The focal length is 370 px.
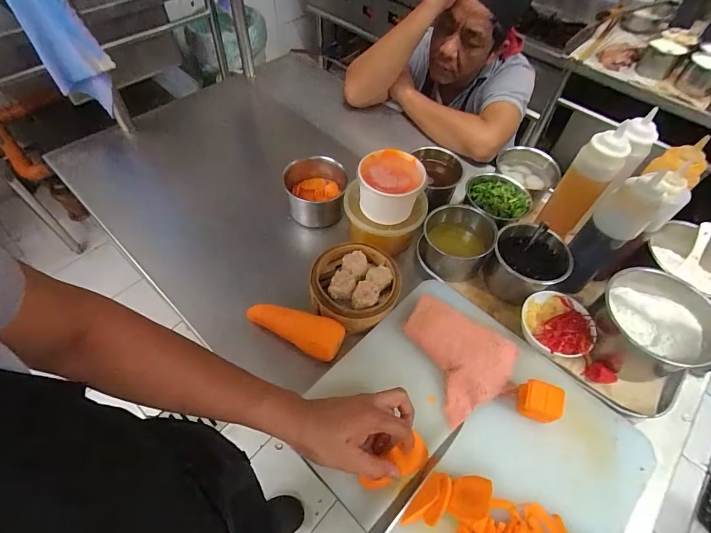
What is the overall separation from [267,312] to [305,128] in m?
0.655

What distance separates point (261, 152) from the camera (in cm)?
117.3

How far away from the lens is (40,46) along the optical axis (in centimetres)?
67.7

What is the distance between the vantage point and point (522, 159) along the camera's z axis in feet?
2.533

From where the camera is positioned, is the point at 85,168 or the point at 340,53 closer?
the point at 85,168

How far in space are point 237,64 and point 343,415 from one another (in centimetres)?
185.7

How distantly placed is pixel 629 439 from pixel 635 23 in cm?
166.3

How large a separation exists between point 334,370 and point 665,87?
58.73 inches

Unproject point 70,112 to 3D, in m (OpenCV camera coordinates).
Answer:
(-1.248, -0.675, 1.630)

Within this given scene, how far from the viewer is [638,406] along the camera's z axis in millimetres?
555

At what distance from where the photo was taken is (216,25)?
5.301 feet

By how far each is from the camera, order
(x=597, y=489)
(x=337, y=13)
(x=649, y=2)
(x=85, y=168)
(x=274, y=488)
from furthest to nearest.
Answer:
(x=337, y=13) → (x=649, y=2) → (x=274, y=488) → (x=85, y=168) → (x=597, y=489)

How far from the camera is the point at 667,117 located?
1.265 meters

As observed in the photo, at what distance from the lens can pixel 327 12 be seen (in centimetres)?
229.0

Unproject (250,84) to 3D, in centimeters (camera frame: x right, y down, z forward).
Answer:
(-29.8, -51.4, 105.1)

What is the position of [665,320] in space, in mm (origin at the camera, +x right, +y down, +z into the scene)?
(481, 84, 577)

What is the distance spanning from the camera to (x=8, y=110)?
158.5 centimetres

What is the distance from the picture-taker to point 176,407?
392mm

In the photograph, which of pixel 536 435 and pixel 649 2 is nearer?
pixel 536 435

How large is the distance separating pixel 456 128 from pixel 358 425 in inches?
29.15

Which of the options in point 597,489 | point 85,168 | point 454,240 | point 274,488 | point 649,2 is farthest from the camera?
point 649,2

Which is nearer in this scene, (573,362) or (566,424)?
(566,424)

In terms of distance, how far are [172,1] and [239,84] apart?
71.9 centimetres
